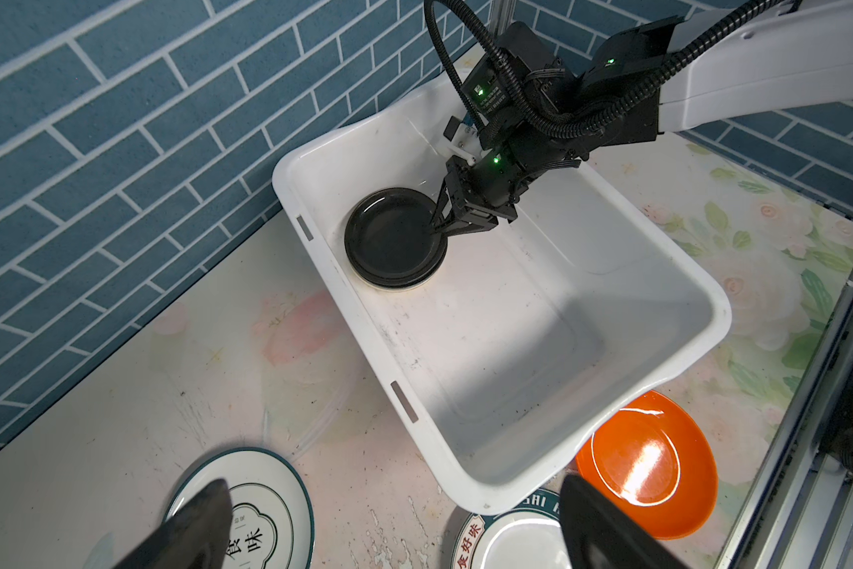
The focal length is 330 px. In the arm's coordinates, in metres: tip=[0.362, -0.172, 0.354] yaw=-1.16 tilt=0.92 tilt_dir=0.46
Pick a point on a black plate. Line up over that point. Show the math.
Black plate: at (394, 250)
Where the gripper would land: (406, 479)
Offset right in the picture ≈ -0.010 m
Offset up in the picture ≈ 0.282 m
Picture right, in the arm's axes = (cos(yaw), sin(yaw)) = (cos(-1.16), sin(-1.16)) = (0.399, -0.917)
Picture up, in the arm's axes = (-sin(yaw), cos(yaw)) = (0.917, 0.399)
Move = offset right × picture right + offset up × picture up = -0.010 × (0.399, -0.917) + 0.282 × (0.917, 0.399) = (0.255, 0.122) m
New position = tip + move = (0.362, -0.172) + (0.255, 0.122) = (0.617, -0.050) m
Length of the move = √(0.255² + 0.122²) = 0.283 m
Lined up to begin with (within 0.02 m)? 0.283 ≥ 0.02, so no
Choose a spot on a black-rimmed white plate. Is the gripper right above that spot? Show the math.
Black-rimmed white plate: at (271, 526)
Where the gripper would land: (406, 479)
Offset right in the picture ≈ -0.157 m
Offset up in the picture ≈ -0.044 m
Picture right, in the arm's axes = (cos(yaw), sin(yaw)) = (cos(-1.16), sin(-1.16)) = (0.399, -0.917)
Picture up, in the arm's axes = (-sin(yaw), cos(yaw)) = (0.917, 0.399)
Move = offset right × picture right + offset up × picture up = -0.157 × (0.399, -0.917) + (-0.044) × (0.917, 0.399) = (-0.103, 0.126) m
New position = tip + move = (0.362, -0.172) + (-0.103, 0.126) = (0.259, -0.046) m
Length of the move = √((-0.103)² + 0.126²) = 0.163 m
Lined up (within 0.02 m)? 0.163 ≥ 0.02, so no
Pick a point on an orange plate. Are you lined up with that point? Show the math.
Orange plate: at (646, 460)
Where the gripper would land: (406, 479)
Offset right in the picture ≈ 0.283 m
Offset up in the picture ≈ 0.017 m
Picture right, in the arm's axes = (cos(yaw), sin(yaw)) = (cos(-1.16), sin(-1.16)) = (0.399, -0.917)
Picture up, in the arm's axes = (-sin(yaw), cos(yaw)) = (0.917, 0.399)
Move = offset right × picture right + offset up × picture up = 0.283 × (0.399, -0.917) + 0.017 × (0.917, 0.399) = (0.129, -0.253) m
New position = tip + move = (0.362, -0.172) + (0.129, -0.253) = (0.491, -0.425) m
Length of the move = √(0.129² + (-0.253)²) = 0.284 m
Lined up (within 0.02 m)? 0.284 ≥ 0.02, so no
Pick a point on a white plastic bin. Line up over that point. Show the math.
White plastic bin: at (566, 311)
Where the gripper would land: (406, 479)
Offset right in the picture ≈ 0.228 m
Offset up in the picture ≈ 0.192 m
Picture right, in the arm's axes = (cos(yaw), sin(yaw)) = (cos(-1.16), sin(-1.16)) = (0.399, -0.917)
Picture up, in the arm's axes = (-sin(yaw), cos(yaw)) = (0.917, 0.399)
Move = offset right × picture right + offset up × picture up = 0.228 × (0.399, -0.917) + 0.192 × (0.917, 0.399) = (0.267, -0.132) m
New position = tip + move = (0.362, -0.172) + (0.267, -0.132) = (0.629, -0.304) m
Length of the move = √(0.267² + (-0.132)²) = 0.298 m
Lined up to begin with (within 0.02 m)? 0.298 ≥ 0.02, so no
